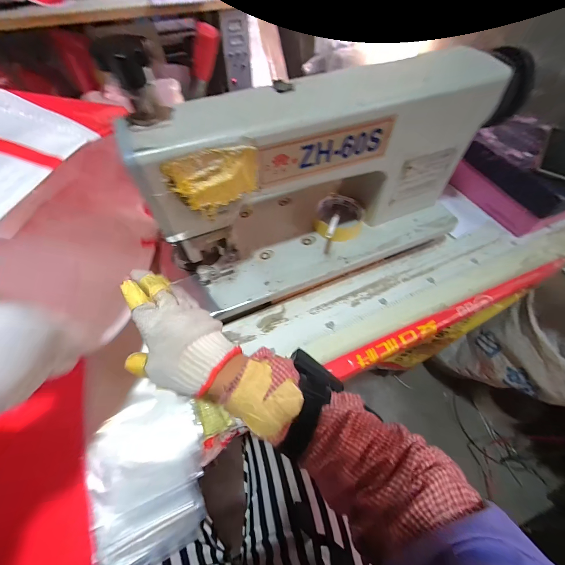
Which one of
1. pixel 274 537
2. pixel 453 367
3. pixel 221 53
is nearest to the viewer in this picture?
pixel 274 537

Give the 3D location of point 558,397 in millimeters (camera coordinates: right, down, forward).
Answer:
(633, 264, 608)

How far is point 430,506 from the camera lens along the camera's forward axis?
0.20 m

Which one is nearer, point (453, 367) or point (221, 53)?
point (453, 367)

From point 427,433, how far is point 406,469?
105.2cm

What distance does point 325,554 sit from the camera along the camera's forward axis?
1.118 feet

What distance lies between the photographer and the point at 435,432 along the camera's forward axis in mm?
1037

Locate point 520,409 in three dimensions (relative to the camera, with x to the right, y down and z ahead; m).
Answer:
(0.791, 0.420, 0.878)

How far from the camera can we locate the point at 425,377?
1.07m

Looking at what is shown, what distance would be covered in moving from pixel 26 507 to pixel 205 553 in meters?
0.25

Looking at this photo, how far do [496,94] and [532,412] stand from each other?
95.8 cm

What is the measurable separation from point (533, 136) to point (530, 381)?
0.57 m

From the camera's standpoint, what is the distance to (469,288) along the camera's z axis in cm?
46.0

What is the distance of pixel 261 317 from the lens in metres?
0.42

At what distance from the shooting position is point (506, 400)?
36.62 inches

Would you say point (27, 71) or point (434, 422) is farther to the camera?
point (27, 71)

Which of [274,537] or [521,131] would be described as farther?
[521,131]

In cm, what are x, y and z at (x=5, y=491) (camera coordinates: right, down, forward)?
(-27.8, 20.9, 26.5)

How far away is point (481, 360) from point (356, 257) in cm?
65.8

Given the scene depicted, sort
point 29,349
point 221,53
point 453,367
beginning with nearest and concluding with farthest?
point 29,349 → point 453,367 → point 221,53

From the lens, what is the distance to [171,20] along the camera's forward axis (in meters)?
1.41

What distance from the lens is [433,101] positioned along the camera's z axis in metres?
0.31

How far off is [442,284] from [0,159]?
0.55 metres
